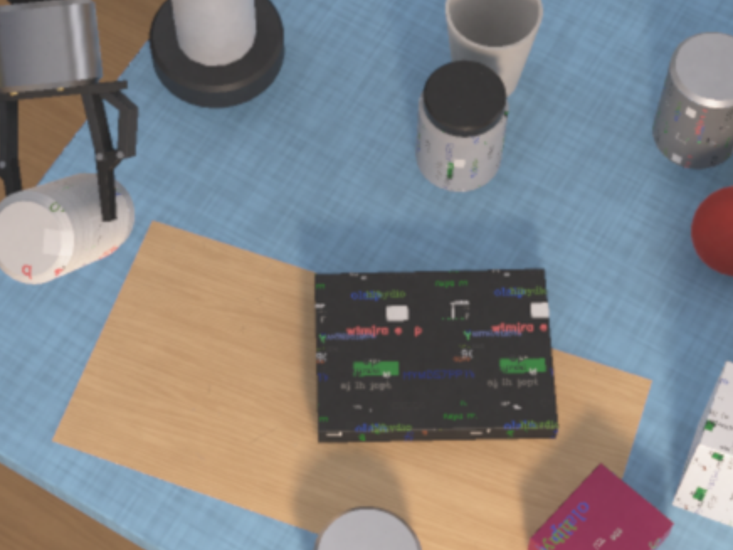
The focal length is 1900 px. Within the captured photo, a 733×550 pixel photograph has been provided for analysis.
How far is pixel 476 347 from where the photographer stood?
1.553 m

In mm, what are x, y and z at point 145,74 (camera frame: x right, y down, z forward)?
(-199, -180, 1697)

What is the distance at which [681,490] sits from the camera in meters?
1.490

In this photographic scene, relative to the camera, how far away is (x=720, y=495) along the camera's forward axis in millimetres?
1471

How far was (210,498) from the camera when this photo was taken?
1.518m

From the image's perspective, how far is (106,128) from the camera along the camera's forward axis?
1.268 m

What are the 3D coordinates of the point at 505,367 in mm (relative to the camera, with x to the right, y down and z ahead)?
(112, 75, 1545)

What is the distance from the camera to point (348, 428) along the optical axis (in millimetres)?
1519

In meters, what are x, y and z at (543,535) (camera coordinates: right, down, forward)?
(0.136, 0.200, 1.476)

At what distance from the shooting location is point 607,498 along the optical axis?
4.889ft

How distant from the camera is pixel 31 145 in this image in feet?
8.743

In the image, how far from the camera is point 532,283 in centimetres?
157.9

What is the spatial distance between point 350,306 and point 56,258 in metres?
0.395
